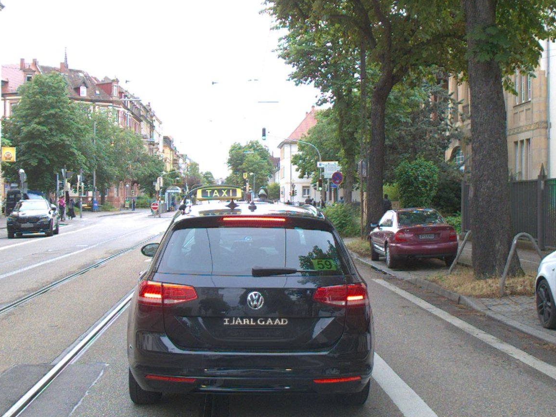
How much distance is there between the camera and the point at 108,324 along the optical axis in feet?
32.1

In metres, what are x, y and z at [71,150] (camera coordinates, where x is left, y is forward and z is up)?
(19.89, 74.76, 5.34)

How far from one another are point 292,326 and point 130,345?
3612mm

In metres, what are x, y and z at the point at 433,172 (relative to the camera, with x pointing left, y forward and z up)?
(-7.28, 36.84, 1.62)

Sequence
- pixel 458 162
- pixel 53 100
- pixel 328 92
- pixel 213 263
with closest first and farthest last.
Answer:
1. pixel 213 263
2. pixel 328 92
3. pixel 458 162
4. pixel 53 100

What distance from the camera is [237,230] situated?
5055mm

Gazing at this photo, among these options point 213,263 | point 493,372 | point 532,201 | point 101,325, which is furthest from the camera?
point 532,201

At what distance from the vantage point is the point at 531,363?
791 cm

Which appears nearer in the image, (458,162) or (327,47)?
(327,47)

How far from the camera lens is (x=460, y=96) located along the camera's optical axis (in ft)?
145

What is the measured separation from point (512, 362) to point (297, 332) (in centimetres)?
383

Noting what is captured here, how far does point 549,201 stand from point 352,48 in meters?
9.55

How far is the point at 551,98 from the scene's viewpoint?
3769cm

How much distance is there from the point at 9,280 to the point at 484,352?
32.2 feet

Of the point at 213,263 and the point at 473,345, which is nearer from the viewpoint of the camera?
the point at 213,263

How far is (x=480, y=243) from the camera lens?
1398 cm

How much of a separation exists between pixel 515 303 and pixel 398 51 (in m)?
15.0

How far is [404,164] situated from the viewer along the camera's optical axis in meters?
37.2

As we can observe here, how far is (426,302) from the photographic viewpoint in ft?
41.6

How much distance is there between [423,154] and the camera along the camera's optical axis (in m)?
40.6

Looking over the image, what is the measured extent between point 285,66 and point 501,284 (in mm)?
21760

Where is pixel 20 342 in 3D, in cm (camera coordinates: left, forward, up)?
(277, 832, -137)

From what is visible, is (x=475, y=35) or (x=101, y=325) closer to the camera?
(x=101, y=325)
